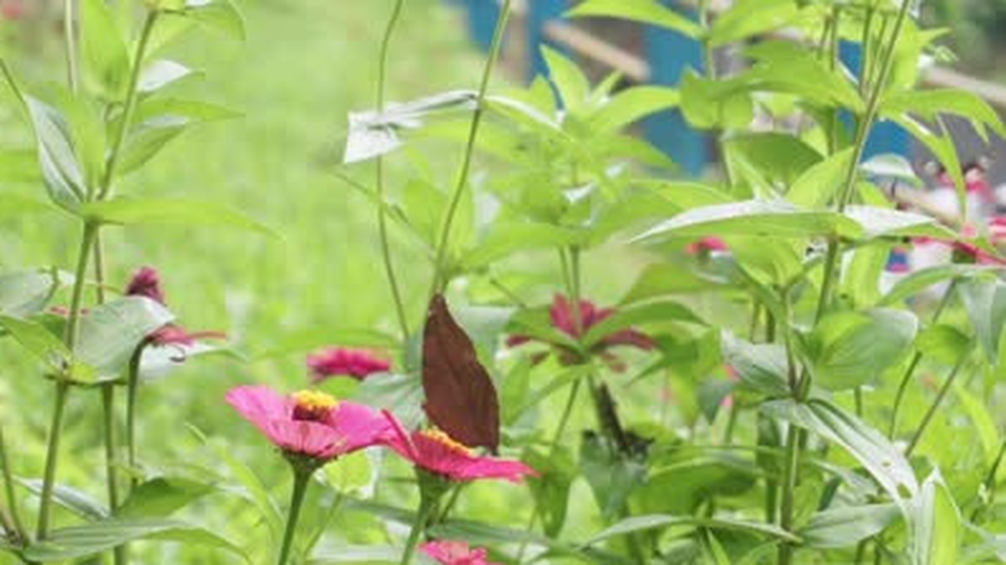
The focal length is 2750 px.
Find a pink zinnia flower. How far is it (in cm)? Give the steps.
Location: (310, 421)
Edges: (226, 399), (388, 439)
Apparent size = sqrt((388 - 226)^2 + (439 - 399)^2) = 167 px
Physical size: about 5.7 cm
Distance = focal length * physical size / apparent size = 2750 * 5.7 / 167 = 93.9 cm
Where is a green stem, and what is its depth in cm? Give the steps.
Location: (64, 383)
Edges: (39, 538), (89, 221)
Apparent size = sqrt((89 - 39)^2 + (538 - 221)^2) = 321 px
Physical size: about 11.5 cm
Distance = focal length * physical size / apparent size = 2750 * 11.5 / 321 = 98.5 cm
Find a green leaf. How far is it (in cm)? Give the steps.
Location: (120, 535)
Edges: (24, 551), (236, 545)
Apparent size = sqrt((236 - 24)^2 + (551 - 545)^2) = 212 px
Physical size: about 7.6 cm
Distance = focal length * physical size / apparent size = 2750 * 7.6 / 212 = 98.6 cm
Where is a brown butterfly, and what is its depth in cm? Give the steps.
Location: (457, 381)
Edges: (432, 300), (492, 452)
Apparent size = sqrt((492 - 432)^2 + (452 - 300)^2) = 163 px
Physical size: about 5.6 cm
Distance = focal length * physical size / apparent size = 2750 * 5.6 / 163 = 94.5 cm
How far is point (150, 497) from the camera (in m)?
1.028
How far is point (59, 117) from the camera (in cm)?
100.1
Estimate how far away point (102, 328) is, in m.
1.002
